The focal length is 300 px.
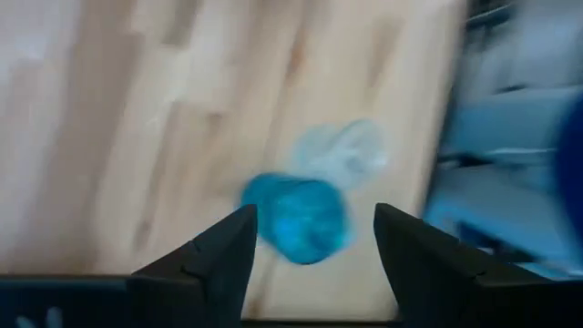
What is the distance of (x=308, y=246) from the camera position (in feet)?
0.664

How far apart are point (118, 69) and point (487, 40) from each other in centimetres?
42.5

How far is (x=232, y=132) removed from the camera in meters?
0.270

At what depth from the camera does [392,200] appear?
0.366 metres

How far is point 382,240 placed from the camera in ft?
0.319

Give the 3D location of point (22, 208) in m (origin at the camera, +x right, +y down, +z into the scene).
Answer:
(-0.191, 0.029, 0.206)

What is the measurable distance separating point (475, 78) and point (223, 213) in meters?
0.371

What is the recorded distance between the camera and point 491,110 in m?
0.378

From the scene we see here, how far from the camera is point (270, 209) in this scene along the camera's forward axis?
214 mm

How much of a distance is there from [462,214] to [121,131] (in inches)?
15.77

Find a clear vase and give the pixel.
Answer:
(342, 150)

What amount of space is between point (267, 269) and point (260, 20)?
9.48 inches

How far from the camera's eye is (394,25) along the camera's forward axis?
34.8 centimetres

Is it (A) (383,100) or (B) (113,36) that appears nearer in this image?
(B) (113,36)

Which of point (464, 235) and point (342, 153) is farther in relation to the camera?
point (464, 235)

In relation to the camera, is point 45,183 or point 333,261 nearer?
point 45,183

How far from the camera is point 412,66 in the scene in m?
0.365

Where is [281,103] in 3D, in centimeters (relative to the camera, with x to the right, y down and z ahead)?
(-1.2, -6.2, 29.0)

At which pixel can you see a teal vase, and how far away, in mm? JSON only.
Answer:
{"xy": [296, 217], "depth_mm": 206}
